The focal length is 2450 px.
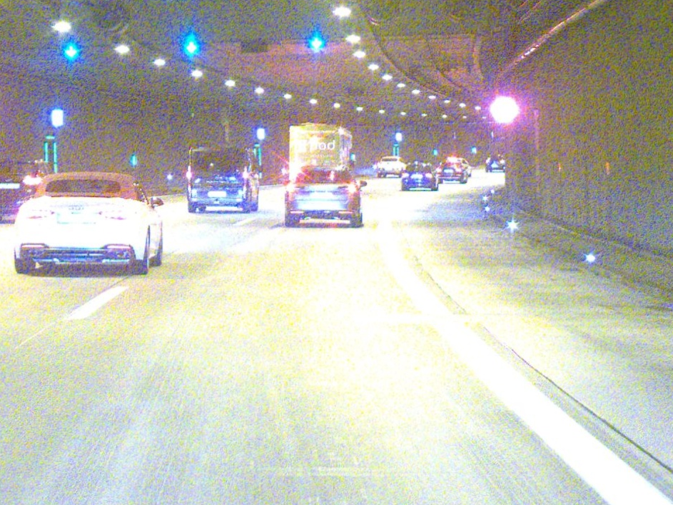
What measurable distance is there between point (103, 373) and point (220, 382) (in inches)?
43.7

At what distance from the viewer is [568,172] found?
182 feet

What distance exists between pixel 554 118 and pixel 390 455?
47.9 meters

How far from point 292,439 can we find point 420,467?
4.23ft

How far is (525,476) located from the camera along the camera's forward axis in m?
12.2

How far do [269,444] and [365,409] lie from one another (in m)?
1.90

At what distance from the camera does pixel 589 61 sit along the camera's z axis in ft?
162

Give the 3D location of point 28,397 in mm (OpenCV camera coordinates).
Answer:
(-1987, 929, 15788)

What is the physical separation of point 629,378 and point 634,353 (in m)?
2.38

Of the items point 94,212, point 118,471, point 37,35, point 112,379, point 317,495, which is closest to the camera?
point 317,495

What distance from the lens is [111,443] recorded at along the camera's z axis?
43.9 feet

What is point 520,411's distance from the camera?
50.1ft

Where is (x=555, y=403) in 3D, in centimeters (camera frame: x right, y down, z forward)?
(141, 97, 1586)

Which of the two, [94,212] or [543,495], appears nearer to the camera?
[543,495]

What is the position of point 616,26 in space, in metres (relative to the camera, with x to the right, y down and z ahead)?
(4.95, -3.96, 43.30)

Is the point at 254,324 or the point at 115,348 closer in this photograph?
the point at 115,348

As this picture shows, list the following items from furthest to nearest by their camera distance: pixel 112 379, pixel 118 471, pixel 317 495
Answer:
pixel 112 379
pixel 118 471
pixel 317 495

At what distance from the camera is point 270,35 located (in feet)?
232

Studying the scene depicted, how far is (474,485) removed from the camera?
11793 millimetres

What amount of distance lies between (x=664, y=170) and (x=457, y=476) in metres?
25.7

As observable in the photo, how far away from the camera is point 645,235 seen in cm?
3987

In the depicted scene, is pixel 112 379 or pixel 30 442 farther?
pixel 112 379

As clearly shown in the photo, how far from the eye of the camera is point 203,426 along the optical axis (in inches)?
564
